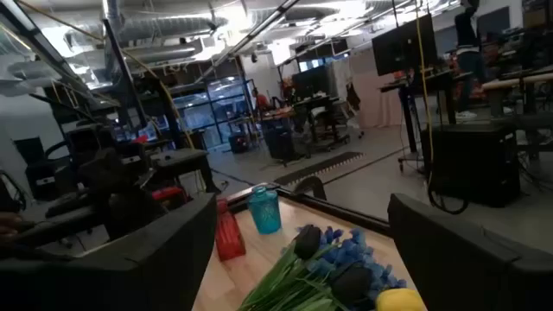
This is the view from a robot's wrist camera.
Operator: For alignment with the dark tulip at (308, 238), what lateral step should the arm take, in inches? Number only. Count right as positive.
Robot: +1.0
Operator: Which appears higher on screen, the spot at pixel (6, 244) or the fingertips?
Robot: the fingertips
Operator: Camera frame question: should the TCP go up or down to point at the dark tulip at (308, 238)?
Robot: down
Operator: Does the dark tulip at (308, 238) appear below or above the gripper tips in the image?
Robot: below
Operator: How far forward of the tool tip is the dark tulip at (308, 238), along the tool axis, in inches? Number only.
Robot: 8.2
